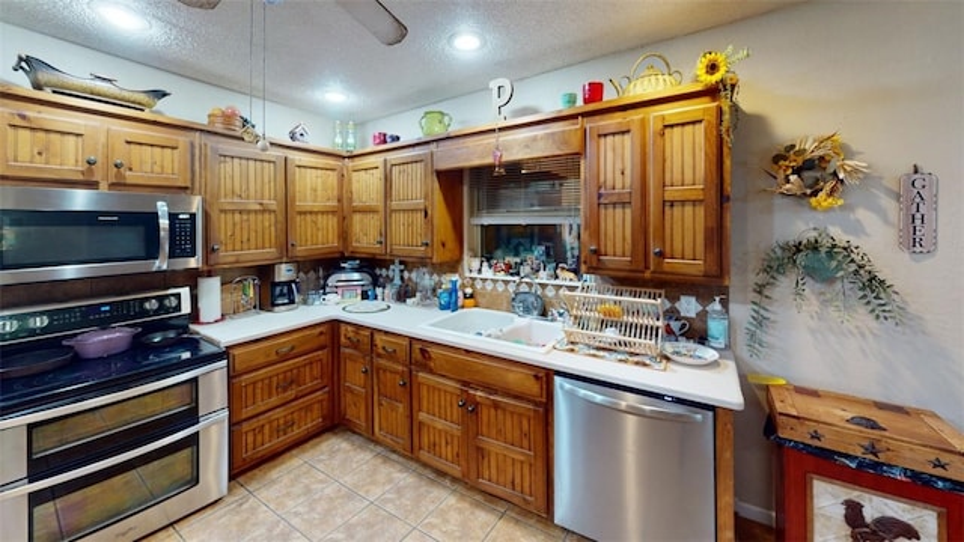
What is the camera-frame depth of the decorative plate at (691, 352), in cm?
185.1
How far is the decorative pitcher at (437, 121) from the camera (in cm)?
275.0
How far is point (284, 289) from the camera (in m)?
2.965
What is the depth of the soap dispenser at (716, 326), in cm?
198.4
